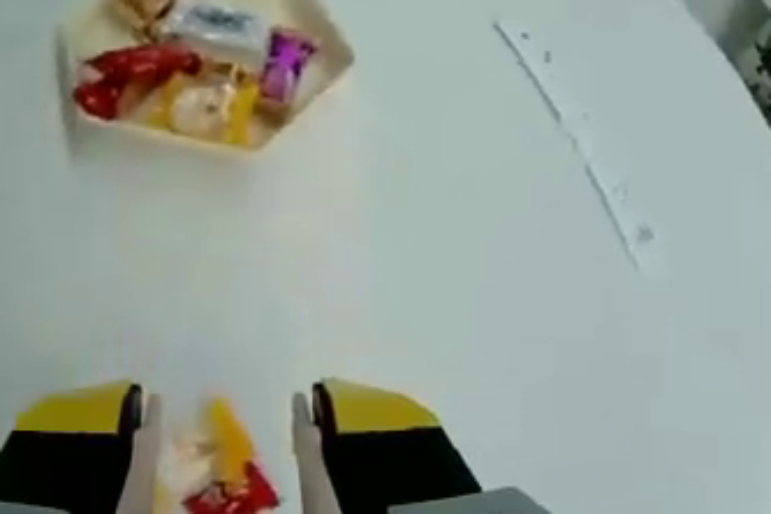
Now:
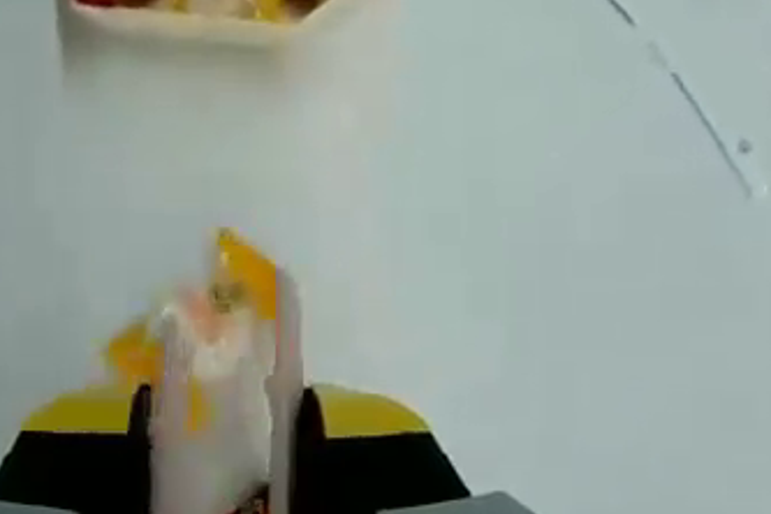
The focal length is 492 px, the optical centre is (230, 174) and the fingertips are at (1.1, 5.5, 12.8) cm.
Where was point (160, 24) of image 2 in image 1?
[151, 137]
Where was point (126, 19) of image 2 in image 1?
[122, 128]
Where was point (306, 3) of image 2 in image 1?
[273, 121]
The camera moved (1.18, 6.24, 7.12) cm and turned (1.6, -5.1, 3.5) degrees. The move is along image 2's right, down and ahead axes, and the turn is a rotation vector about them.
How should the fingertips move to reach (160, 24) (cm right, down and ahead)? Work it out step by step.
In image 1: (151, 137)
Lens distortion: small
With the camera's turn undone = (151, 137) rotated by (-1.6, 5.1, -3.5) degrees = (194, 155)
Shift in y = 155 − 24 = 131 px
Pixels from centre = 155 − 174 = -19 px
Depth = (focal length × move down − pixels from centre × move ahead) ÷ shift = (492 × 6.24 − (-19) × 7.12) ÷ 131 = (3070.08 − (-135.28)) ÷ 131 = 3205.36 ÷ 131 = 24.5 cm
Right of the camera ≈ -3.6 cm
Down from the camera ≈ -7.8 cm
Offset = (right, down, depth) − fingertips = (-3.6, -7.8, 24.5) − (1.1, 5.5, 12.8) = (-4.7, -13.3, 11.7) cm
Between the fingers? no
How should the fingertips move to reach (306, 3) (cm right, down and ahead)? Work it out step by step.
In image 1: (273, 121)
Lens distortion: small
With the camera's turn undone = (273, 121) rotated by (-1.6, 5.1, -3.5) degrees = (314, 130)
Shift in y = 130 − 3 = 127 px
Pixels from centre = 130 − 174 = -44 px
Depth = (focal length × move down − pixels from centre × move ahead) ÷ shift = (492 × 6.24 − (-44) × 7.12) ÷ 127 = (3070.08 − (-313.28)) ÷ 127 = 3383.36 ÷ 127 = 26.6 cm
Right of the camera ≈ 4.4 cm
Down from the camera ≈ -9.8 cm
Offset = (right, down, depth) − fingertips = (4.4, -9.8, 26.6) − (1.1, 5.5, 12.8) = (3.3, -15.3, 13.8) cm
Between the fingers? no
